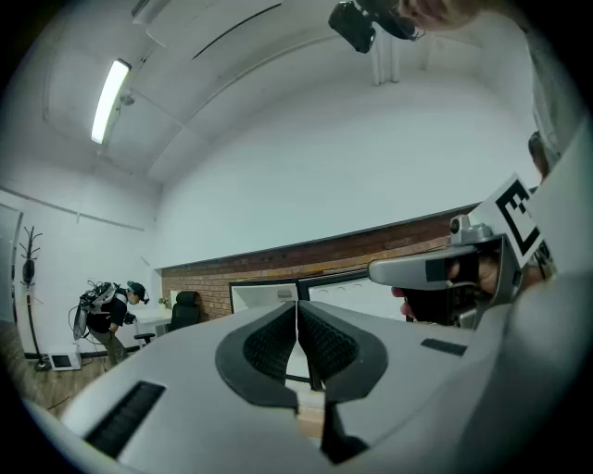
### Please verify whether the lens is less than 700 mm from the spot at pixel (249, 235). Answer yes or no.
No

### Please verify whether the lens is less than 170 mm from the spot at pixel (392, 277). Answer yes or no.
Yes

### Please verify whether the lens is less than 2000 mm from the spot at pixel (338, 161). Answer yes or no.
Yes

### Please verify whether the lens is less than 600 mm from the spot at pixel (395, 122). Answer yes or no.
No

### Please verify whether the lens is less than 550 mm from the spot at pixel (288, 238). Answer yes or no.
No

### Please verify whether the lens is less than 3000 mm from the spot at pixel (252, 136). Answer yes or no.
Yes

